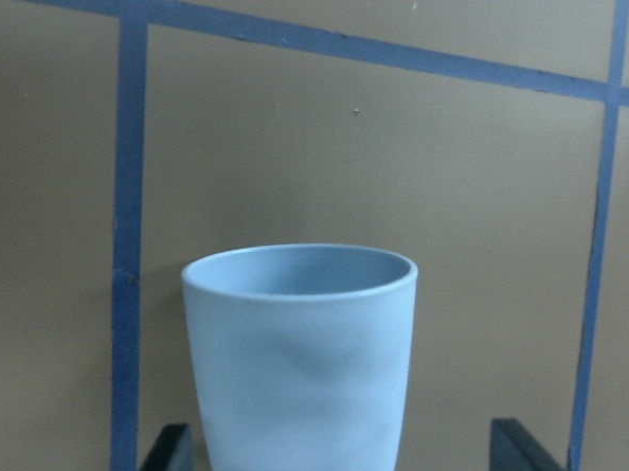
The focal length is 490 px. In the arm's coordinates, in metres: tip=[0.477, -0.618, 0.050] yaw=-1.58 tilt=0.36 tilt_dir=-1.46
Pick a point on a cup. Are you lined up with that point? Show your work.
Cup: at (300, 327)
Spot straight below the gripper: (337, 432)
Error right in the image: about -0.017 m
Error up in the image: about 0.039 m
Image right, in the arm's axes = (cos(yaw), sin(yaw)) = (cos(-1.58), sin(-1.58)) = (-0.009, -1.000)
Image up, in the arm's axes = (-sin(yaw), cos(yaw)) = (1.000, -0.009)
Move = error right * image right + error up * image up = -0.017 * (-0.009, -1.000) + 0.039 * (1.000, -0.009) = (0.039, 0.017) m
Target = tip + move = (0.477, -0.618) + (0.039, 0.017) = (0.516, -0.601) m
Length of the move = sqrt(0.039^2 + 0.017^2) = 0.043 m
Lined up (within 0.02 m)? 0.043 >= 0.02, so no
